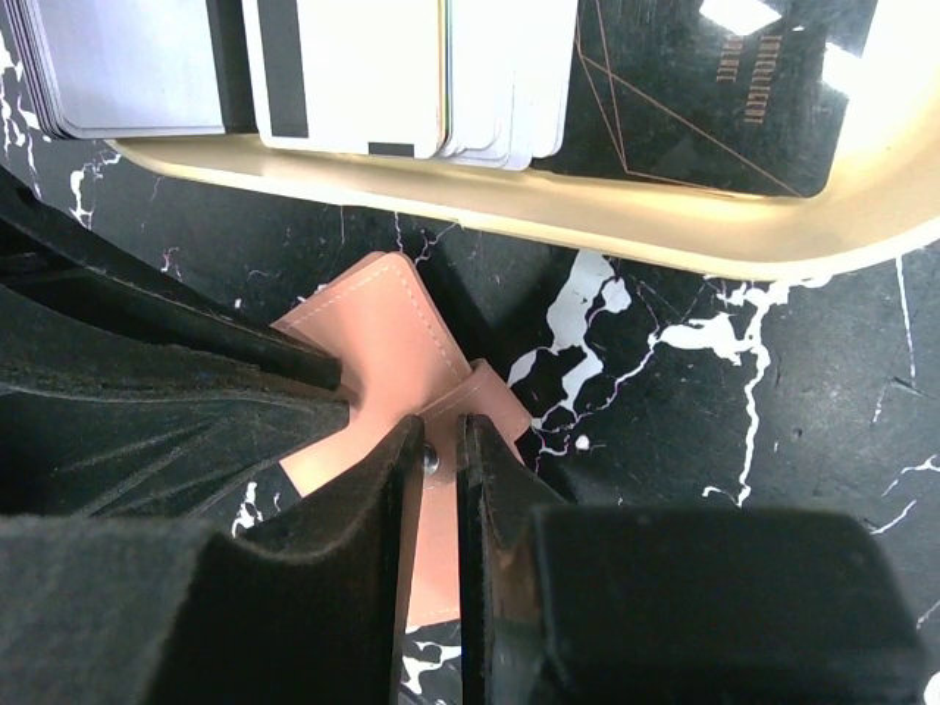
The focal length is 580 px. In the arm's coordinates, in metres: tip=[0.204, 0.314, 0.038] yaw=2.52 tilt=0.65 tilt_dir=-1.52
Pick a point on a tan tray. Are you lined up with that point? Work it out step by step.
Tan tray: at (876, 209)
Where the gripper would land if it went straight down: (448, 414)
Gap right in the image: about 0.082 m
Gap up in the image: about 0.060 m
Image right, in the arm's axes = (cos(yaw), sin(yaw)) = (cos(2.52), sin(2.52)) = (-0.813, 0.582)
Image up, in the arm's axes = (-sin(yaw), cos(yaw)) = (-0.582, -0.813)
Move = gap right * image right + gap up * image up = 0.082 * (-0.813, 0.582) + 0.060 * (-0.582, -0.813) = (-0.102, -0.001) m
Target = tip + move = (0.204, 0.314) + (-0.102, -0.001) = (0.102, 0.313) m
Length of the move = sqrt((-0.102)^2 + (-0.001)^2) = 0.102 m
Lined up (within 0.02 m)? 0.102 >= 0.02, so no
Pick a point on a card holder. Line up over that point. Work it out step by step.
Card holder: at (373, 319)
Where the gripper would land if it went straight down: (448, 414)
Gap right in the image: about -0.024 m
Gap up in the image: about 0.023 m
Image right, in the arm's axes = (cos(yaw), sin(yaw)) = (cos(2.52), sin(2.52)) = (-0.813, 0.582)
Image up, in the arm's axes = (-sin(yaw), cos(yaw)) = (-0.582, -0.813)
Move = gap right * image right + gap up * image up = -0.024 * (-0.813, 0.582) + 0.023 * (-0.582, -0.813) = (0.006, -0.033) m
Target = tip + move = (0.204, 0.314) + (0.006, -0.033) = (0.210, 0.281) m
Length of the move = sqrt(0.006^2 + (-0.033)^2) = 0.034 m
Lined up before moving (within 0.02 m)? 0.034 >= 0.02, so no
